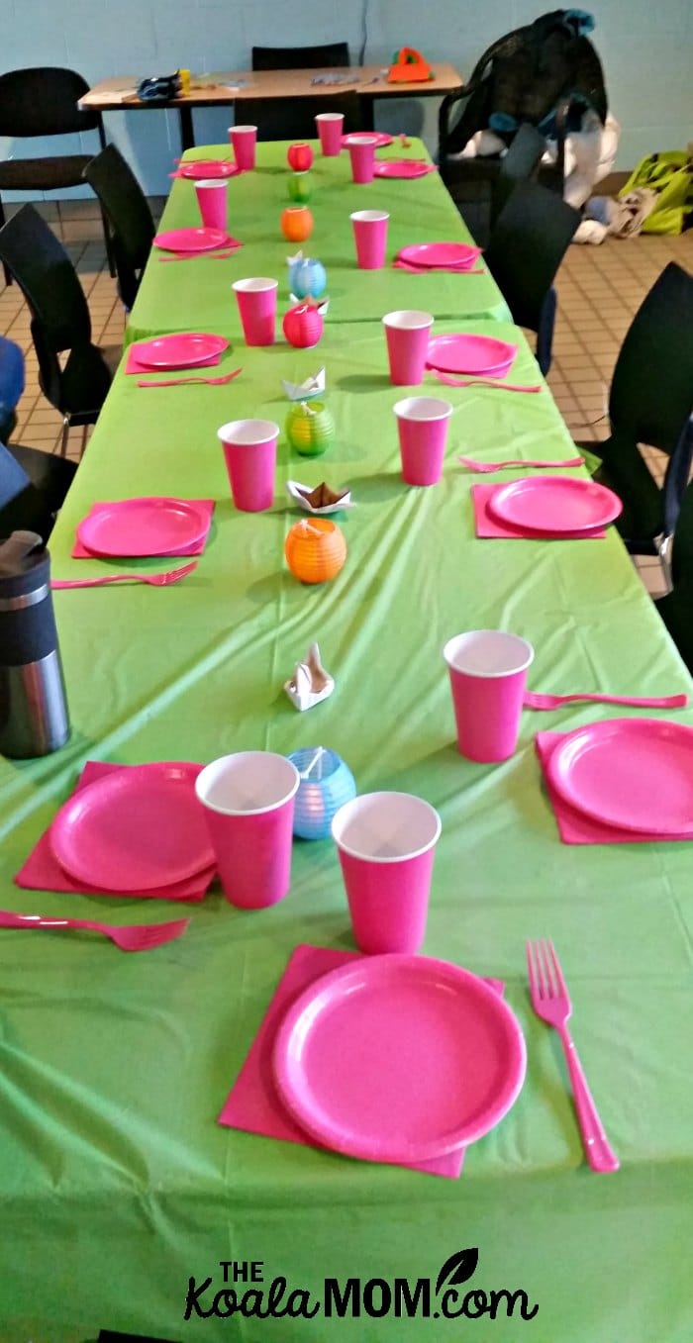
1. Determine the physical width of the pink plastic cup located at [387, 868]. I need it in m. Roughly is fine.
approximately 0.06 meters
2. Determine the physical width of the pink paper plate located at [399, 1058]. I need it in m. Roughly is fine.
approximately 0.17 meters
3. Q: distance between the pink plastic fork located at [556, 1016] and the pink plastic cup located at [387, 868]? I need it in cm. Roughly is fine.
approximately 16 centimeters
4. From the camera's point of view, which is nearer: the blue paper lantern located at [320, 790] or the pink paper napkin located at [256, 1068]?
the pink paper napkin
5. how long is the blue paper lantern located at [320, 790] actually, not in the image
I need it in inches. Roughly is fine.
approximately 3 inches
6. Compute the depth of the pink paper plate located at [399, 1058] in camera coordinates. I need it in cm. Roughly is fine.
approximately 118 centimeters
